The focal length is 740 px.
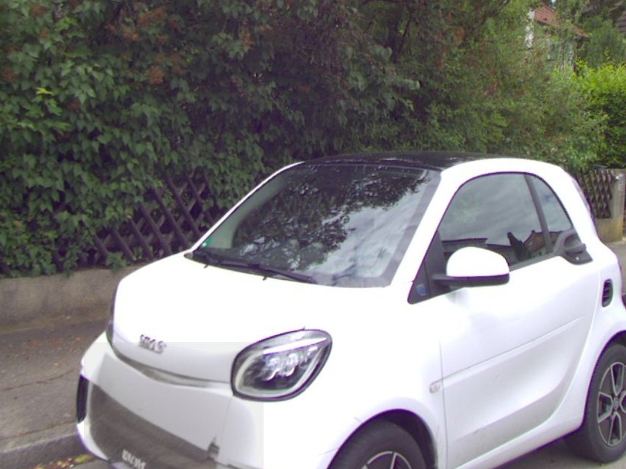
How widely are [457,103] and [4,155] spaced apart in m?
5.92

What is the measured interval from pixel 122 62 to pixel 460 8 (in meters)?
5.07

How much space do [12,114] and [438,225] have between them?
10.2ft

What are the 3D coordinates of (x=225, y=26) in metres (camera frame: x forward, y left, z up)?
(6.25, 0.77, 1.75)

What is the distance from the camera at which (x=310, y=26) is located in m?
6.87

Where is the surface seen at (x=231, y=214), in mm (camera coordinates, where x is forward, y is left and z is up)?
(3815, 430, 104)

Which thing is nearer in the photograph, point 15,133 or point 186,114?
point 15,133

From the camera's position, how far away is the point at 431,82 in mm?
8747

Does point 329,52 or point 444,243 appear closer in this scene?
point 444,243

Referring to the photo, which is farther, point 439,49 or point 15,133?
point 439,49

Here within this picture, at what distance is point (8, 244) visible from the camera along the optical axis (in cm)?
534

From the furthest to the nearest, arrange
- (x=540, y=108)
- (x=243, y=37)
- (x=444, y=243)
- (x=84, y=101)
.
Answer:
(x=540, y=108) > (x=243, y=37) > (x=84, y=101) > (x=444, y=243)

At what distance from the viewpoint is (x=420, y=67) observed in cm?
899

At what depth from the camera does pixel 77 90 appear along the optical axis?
16.9ft

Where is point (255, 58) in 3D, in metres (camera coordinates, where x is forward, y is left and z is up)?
(6.48, 0.53, 1.52)

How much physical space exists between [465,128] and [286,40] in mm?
3095

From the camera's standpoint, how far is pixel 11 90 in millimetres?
5189

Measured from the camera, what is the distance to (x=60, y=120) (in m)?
5.26

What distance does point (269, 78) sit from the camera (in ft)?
23.4

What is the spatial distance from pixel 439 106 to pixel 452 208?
580 cm

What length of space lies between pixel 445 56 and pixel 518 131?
108 inches

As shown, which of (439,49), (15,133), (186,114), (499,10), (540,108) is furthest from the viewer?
(540,108)

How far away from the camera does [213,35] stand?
18.9 feet
